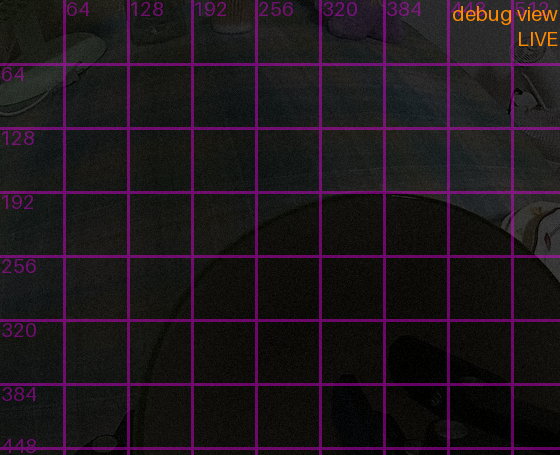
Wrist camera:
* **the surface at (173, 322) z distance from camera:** 7.4 cm
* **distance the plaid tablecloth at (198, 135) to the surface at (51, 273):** 15.2 cm
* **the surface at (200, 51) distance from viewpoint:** 36.7 cm
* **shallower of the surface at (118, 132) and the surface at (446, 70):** the surface at (118, 132)
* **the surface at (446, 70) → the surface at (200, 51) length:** 33.1 cm
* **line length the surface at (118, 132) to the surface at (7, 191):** 11.0 cm
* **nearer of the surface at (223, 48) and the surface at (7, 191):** the surface at (7, 191)
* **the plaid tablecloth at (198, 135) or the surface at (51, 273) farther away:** the plaid tablecloth at (198, 135)
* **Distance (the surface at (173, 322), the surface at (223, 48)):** 38.8 cm
